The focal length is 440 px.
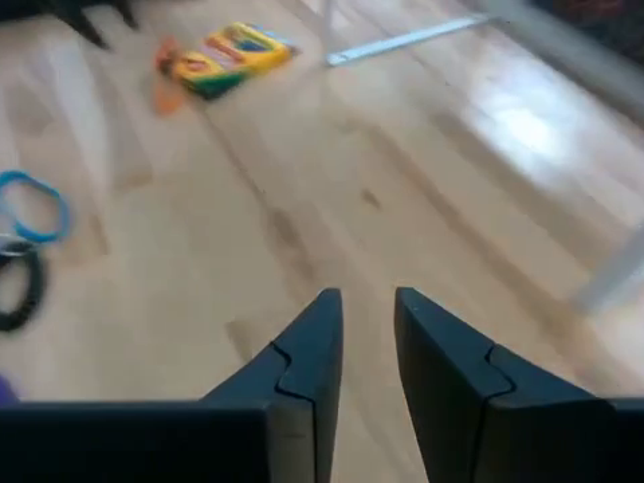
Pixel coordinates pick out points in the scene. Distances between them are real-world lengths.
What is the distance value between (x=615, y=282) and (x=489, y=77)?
25.3cm

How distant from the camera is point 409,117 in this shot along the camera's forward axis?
1.210 ft

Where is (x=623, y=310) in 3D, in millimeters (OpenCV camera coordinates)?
(188, 43, 264)

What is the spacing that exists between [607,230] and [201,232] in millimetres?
282

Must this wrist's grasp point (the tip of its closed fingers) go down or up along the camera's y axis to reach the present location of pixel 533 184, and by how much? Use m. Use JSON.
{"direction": "up", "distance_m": 0.061}

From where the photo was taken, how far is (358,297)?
0.266m

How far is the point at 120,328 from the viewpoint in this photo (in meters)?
0.250

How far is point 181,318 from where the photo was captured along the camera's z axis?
0.254m

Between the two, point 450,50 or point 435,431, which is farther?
point 450,50

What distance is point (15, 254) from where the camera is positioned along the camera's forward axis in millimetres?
271

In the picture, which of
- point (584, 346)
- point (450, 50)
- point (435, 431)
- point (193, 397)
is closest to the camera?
point (435, 431)

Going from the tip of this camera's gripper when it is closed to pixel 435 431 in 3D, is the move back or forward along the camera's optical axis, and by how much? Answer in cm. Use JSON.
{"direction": "back", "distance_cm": 2.9}

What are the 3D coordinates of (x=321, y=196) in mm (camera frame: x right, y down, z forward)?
(0, -32, 313)

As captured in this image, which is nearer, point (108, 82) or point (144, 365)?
point (144, 365)

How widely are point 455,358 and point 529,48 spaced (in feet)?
1.544

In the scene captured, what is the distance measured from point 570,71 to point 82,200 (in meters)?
0.447

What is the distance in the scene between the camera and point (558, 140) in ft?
1.172

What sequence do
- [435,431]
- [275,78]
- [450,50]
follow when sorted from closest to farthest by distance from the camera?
[435,431] < [275,78] < [450,50]

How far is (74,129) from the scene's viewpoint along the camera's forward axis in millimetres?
347

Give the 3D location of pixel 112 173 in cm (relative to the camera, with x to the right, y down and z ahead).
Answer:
(-15.2, -4.9, 32.0)

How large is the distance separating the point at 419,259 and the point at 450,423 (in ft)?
0.706

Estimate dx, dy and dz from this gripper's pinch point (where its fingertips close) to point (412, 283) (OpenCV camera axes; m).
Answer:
(0.043, 0.009, 0.164)

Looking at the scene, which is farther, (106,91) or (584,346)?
(106,91)

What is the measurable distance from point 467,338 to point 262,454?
5.2 centimetres

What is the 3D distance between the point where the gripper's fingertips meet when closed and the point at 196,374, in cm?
15.9

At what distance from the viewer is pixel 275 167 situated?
0.329 meters

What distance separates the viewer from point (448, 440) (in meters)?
0.074
